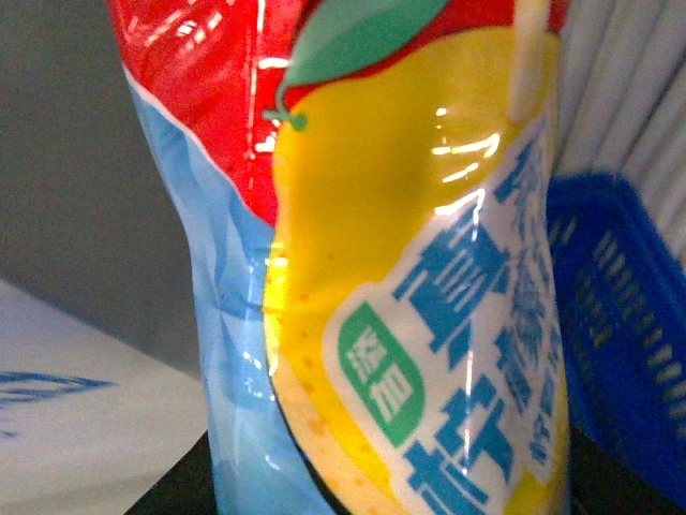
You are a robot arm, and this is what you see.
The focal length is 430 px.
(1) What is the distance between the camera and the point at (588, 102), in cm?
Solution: 38.1
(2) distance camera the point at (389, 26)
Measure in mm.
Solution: 55
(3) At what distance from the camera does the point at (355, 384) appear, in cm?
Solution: 6.1
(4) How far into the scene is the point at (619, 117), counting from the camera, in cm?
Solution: 37.8
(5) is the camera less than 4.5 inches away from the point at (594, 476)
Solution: Yes
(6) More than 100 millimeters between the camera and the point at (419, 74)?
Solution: No
